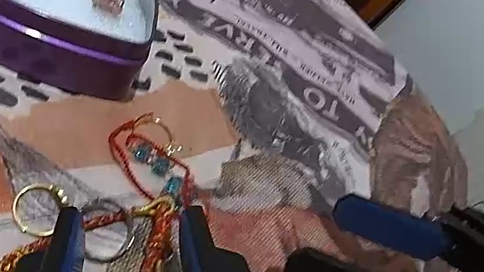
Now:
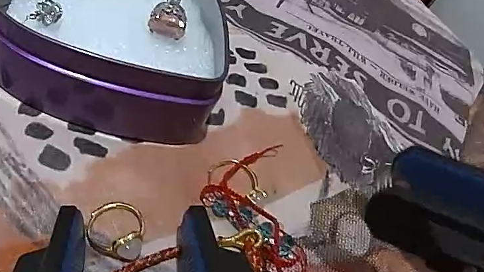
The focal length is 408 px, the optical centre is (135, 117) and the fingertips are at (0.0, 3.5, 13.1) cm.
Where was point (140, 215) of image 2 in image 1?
[72, 147]
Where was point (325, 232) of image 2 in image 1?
[233, 187]
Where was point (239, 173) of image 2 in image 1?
[159, 129]
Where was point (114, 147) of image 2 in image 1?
[55, 95]
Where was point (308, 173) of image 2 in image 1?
[222, 138]
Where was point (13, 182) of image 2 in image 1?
out of view
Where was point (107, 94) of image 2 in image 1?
[53, 50]
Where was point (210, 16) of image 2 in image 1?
out of view
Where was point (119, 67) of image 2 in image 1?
[64, 27]
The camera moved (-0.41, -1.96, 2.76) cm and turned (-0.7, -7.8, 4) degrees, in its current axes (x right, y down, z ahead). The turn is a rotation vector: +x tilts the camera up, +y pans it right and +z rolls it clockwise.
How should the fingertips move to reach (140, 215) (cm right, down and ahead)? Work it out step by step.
Match in image 1: (72, 147)
Lens distortion: small
Corrected for the turn = (72, 147) rotated by (0.7, 7.8, -4) degrees = (130, 144)
Parallax in y = 144 − 215 = -71 px
Pixels from centre = 144 − 117 = 27 px
Depth = (focal length × move down − pixels from centre × move ahead) / parallax = (408 × (-1.96) − 27 × 2.76) / (-71) = (-799.68 − 74.52) / (-71) = -874.2 / (-71) = 12.3 cm
Right of the camera = (x − centre x) × depth / focal length = (140 − 135) × 12.3 / 408 = 0.2 cm
Down from the camera = (y − centre y) × depth / focal length = (215 − 117) × 12.3 / 408 = 3.0 cm
Offset = (right, down, depth) − fingertips = (0.2, 3.0, 12.3) − (0.0, 3.5, 13.1) = (0.2, -0.5, -0.8) cm
Between the fingers? yes
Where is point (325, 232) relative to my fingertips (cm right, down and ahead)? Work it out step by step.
Match in image 1: (233, 187)
Lens distortion: too large to triangulate
Depth by eye ≈ 14.1 cm
Right of the camera ≈ 7.4 cm
Down from the camera ≈ 4.4 cm
Offset = (right, down, depth) − fingertips = (7.4, 4.4, 14.1) − (0.0, 3.5, 13.1) = (7.4, 0.9, 1.0) cm
Between the fingers? no
